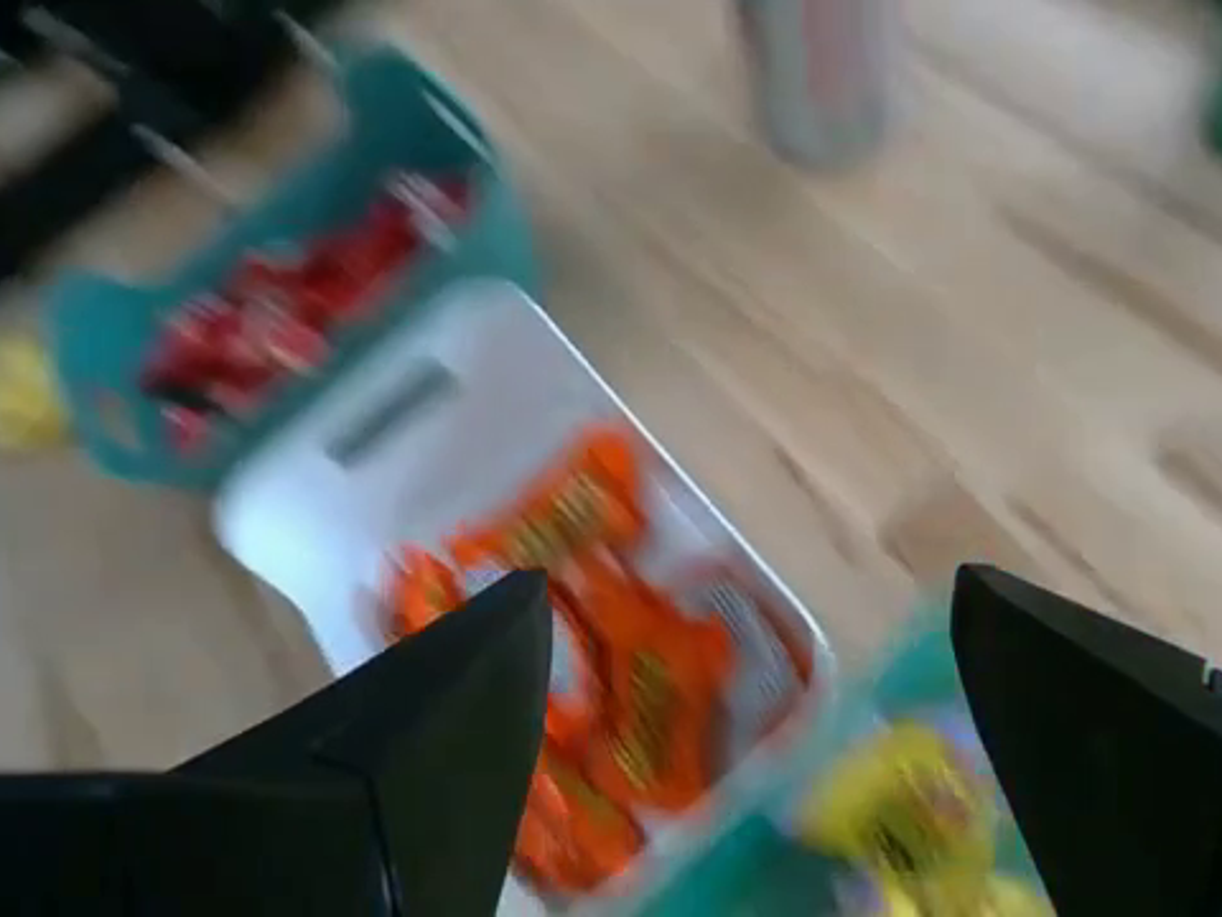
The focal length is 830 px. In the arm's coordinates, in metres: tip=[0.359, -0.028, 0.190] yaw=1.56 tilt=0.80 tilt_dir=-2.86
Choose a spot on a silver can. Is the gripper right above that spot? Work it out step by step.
Silver can: at (818, 42)
Spot straight below the gripper: (872, 717)
Gap right in the image: about 0.003 m
Gap up in the image: about 0.247 m
Image right, in the arm's axes = (cos(yaw), sin(yaw)) = (cos(1.56), sin(1.56)) = (0.011, 1.000)
Image up, in the arm's axes = (-sin(yaw), cos(yaw)) = (-1.000, 0.011)
Move = gap right * image right + gap up * image up = 0.003 * (0.011, 1.000) + 0.247 * (-1.000, 0.011) = (-0.247, 0.006) m
Goal = tip + move = (0.359, -0.028) + (-0.247, 0.006) = (0.112, -0.022) m
Distance to move = sqrt((-0.247)^2 + 0.006^2) = 0.247 m
Lined up (within 0.02 m)? 0.247 >= 0.02, so no
